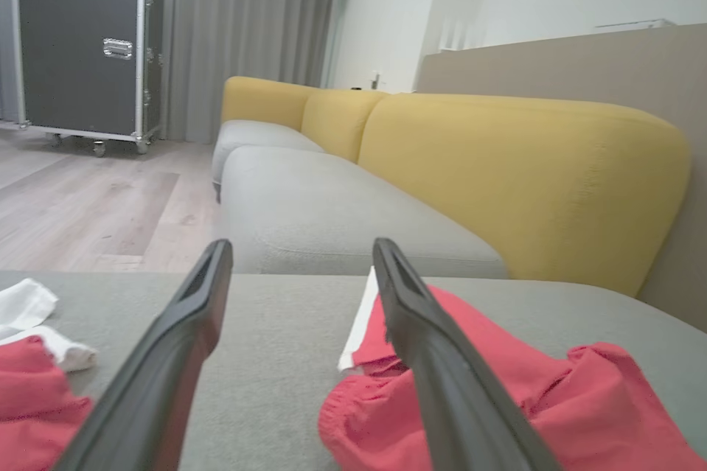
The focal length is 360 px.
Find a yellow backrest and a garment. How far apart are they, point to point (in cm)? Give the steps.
Yellow backrest: at (556, 175), depth ≈ 72.0 cm
Garment: at (586, 399), depth ≈ 23.7 cm
Difference across the image ≈ 39.2 cm
Depth difference = 72.0 - 23.7 = 48.3 cm
Straight-line distance = √(difference across the image² + depth difference²) = √(39.2² + 48.3²) = 62.2 cm
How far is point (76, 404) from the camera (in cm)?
19.8
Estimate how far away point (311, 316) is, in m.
0.357
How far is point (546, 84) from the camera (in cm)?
111.0
